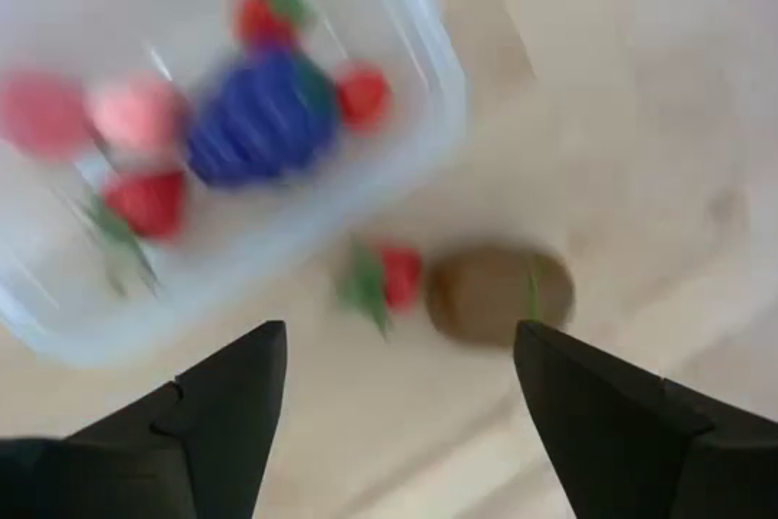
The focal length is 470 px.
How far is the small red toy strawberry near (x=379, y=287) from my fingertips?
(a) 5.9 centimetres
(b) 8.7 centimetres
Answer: b
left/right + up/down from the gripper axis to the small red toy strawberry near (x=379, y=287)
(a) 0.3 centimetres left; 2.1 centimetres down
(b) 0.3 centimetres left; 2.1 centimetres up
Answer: a
